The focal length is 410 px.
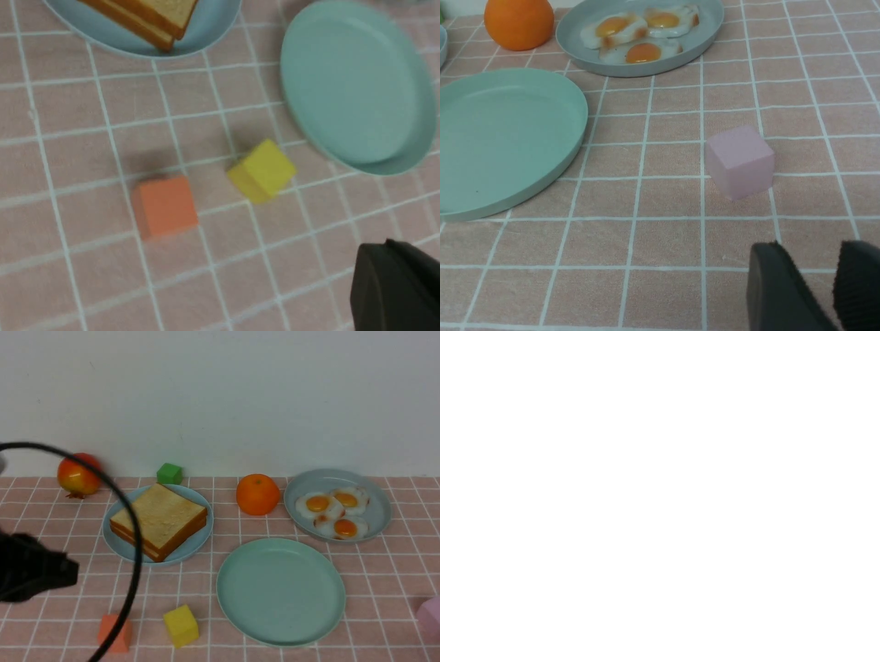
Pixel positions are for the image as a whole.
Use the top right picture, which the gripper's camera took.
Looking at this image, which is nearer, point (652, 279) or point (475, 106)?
point (652, 279)

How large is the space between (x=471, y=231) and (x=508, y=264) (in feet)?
0.152

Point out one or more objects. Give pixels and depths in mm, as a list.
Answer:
- pink cube [739, 161]: 273 mm

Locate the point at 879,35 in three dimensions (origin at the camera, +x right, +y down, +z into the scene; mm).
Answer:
(217, -128, 426)

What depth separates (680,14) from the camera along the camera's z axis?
48.3cm

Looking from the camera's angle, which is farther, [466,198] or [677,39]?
[677,39]

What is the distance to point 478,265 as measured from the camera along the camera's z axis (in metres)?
0.276

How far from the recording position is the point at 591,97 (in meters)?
0.404

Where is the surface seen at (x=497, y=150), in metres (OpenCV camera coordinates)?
(-0.140, -0.013, 0.355)

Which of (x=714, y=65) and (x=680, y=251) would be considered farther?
(x=714, y=65)

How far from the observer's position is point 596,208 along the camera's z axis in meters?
0.301

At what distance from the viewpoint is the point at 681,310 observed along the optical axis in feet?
0.789

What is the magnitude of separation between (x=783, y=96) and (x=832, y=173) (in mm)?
97

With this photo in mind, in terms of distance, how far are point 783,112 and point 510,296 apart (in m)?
0.255

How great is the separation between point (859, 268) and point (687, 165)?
0.760ft

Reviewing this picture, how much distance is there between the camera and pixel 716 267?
0.258m

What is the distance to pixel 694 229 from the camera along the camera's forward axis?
28.0 cm

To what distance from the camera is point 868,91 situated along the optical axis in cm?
36.6
